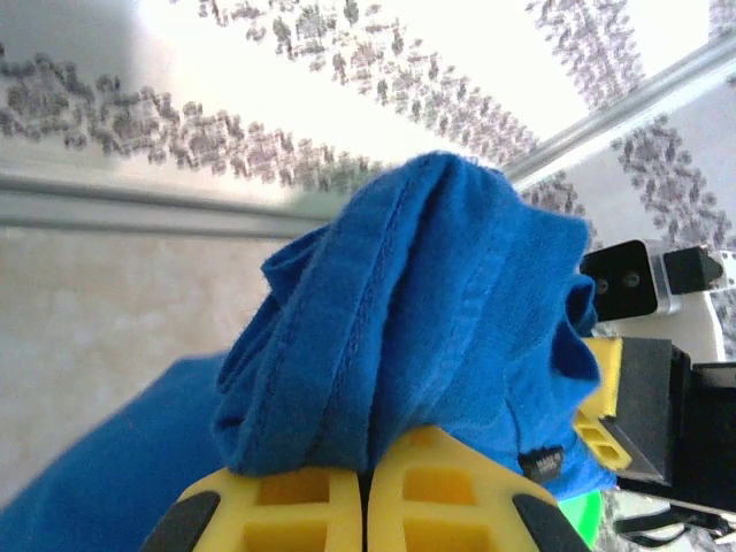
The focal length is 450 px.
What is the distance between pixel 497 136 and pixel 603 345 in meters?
0.437

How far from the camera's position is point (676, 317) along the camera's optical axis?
235 millimetres

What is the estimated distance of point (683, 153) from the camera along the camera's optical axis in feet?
1.853

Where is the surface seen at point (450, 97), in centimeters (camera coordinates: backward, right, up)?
(-43.8, 8.7, 17.7)

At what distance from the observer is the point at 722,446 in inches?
7.18

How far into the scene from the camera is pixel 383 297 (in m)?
0.070

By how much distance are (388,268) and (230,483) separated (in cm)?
4.0

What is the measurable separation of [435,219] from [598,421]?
0.143 meters

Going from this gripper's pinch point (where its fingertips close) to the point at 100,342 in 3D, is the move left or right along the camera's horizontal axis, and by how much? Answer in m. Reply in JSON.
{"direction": "left", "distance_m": 0.178}

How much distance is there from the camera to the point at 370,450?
0.071 metres

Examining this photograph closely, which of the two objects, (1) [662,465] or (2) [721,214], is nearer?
(1) [662,465]

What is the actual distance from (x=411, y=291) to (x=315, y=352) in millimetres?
18

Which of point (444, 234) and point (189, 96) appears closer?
point (444, 234)

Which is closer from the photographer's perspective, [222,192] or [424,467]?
[424,467]

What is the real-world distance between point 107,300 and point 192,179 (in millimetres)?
137

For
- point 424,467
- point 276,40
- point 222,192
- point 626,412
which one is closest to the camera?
point 424,467

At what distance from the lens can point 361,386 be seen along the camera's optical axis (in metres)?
0.068

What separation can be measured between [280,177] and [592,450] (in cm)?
37.0

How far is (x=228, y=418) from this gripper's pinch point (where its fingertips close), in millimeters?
30

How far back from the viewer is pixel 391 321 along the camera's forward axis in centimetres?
7.2

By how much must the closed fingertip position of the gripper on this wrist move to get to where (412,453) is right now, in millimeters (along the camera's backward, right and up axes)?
(19, 8, 5)

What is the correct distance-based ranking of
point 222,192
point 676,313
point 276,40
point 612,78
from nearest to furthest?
point 676,313 → point 276,40 → point 222,192 → point 612,78

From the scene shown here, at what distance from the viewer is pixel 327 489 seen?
0.070m

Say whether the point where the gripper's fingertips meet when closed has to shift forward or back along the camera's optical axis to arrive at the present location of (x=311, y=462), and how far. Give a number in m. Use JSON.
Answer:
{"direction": "back", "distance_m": 0.022}

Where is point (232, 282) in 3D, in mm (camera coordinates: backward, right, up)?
(-415, -117, -2)

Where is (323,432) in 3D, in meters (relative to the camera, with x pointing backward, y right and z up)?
(-0.068, -0.005, -0.023)

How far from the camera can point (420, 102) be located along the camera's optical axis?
0.430 m
